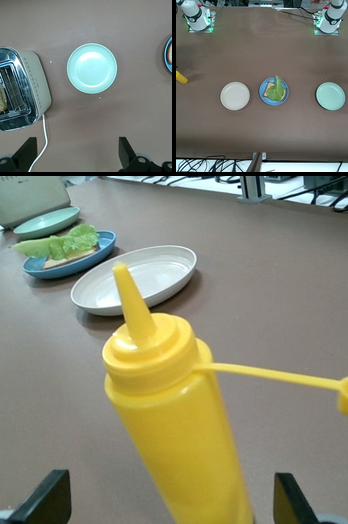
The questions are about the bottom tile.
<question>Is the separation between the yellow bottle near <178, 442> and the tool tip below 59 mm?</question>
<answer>Yep.</answer>
